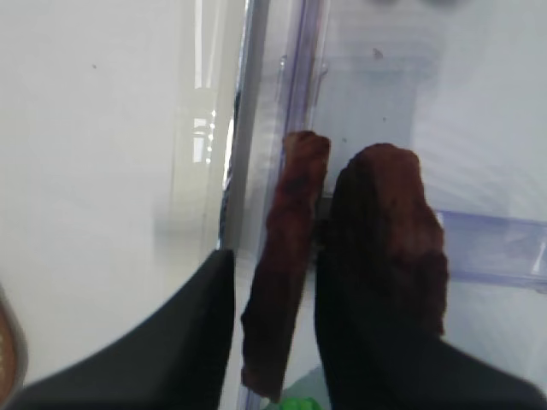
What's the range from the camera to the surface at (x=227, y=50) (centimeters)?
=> Its depth is about 17.9 centimeters.
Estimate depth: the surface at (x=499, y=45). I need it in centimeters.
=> I'd say 18.9 centimeters.
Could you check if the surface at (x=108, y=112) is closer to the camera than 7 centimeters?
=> nope
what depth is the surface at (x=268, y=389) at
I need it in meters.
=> Around 0.119 meters.
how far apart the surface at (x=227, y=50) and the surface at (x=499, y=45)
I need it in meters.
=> roughly 0.121 meters
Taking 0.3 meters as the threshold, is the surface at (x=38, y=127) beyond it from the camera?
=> nope
